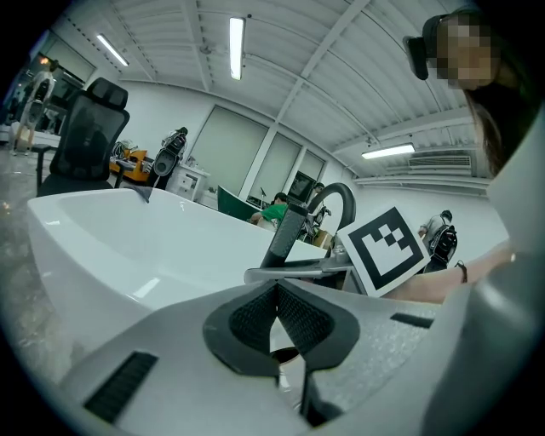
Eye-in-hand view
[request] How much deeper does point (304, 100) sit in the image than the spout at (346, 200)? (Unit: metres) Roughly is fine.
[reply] Point (304, 100) is farther by 1.8 meters.
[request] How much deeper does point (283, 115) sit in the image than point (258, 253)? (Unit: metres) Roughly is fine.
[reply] Point (283, 115) is farther by 1.8 meters.
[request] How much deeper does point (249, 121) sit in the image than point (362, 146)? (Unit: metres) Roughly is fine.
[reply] Point (249, 121) is farther by 0.4 meters.
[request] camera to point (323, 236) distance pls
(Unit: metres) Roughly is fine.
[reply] Depth: 2.5 meters.
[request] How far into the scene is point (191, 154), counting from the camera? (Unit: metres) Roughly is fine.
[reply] I'd say 2.7 meters.
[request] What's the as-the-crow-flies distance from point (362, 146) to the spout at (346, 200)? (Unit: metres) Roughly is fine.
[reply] Roughly 3.4 meters.
